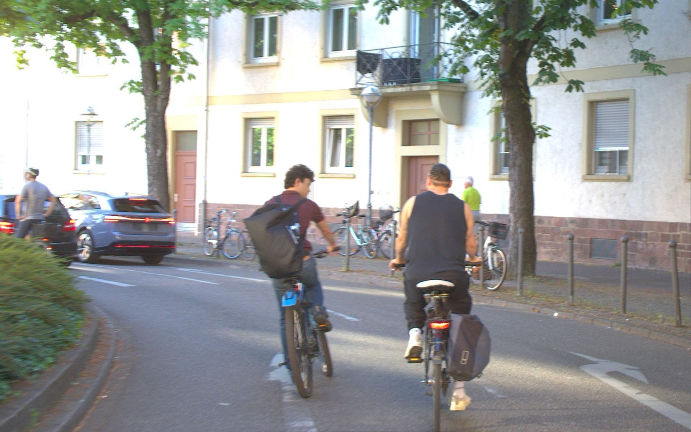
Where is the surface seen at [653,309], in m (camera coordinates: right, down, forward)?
(4.26, 1.34, 16.93)

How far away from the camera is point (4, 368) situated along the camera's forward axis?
25.5ft

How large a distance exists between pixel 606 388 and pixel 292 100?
79.8 feet

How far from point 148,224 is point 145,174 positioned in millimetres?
11819

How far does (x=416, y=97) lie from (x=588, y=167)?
19.8ft

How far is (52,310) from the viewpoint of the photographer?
10.2 m

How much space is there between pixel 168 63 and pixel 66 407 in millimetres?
29473

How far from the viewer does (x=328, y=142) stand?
32789mm

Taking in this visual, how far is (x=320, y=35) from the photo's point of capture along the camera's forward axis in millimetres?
32983

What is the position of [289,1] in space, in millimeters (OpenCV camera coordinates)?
(-1292, -5025, 29778)

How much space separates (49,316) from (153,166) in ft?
89.9

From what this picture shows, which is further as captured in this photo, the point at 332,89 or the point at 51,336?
the point at 332,89

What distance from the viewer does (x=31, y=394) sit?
25.8 feet

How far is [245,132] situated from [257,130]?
351 mm

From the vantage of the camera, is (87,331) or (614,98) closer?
(87,331)

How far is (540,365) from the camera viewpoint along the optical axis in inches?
451

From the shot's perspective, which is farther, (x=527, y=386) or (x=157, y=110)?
(x=157, y=110)

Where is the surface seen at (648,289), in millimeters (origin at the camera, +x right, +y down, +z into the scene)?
(4890, 1235, 19752)

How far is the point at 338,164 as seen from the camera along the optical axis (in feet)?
107

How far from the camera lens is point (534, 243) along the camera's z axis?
21.8 meters

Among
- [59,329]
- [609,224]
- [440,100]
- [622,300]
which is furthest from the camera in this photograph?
[440,100]

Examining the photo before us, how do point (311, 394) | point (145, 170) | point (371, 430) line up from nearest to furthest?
point (371, 430) → point (311, 394) → point (145, 170)

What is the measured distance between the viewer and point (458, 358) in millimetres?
7642
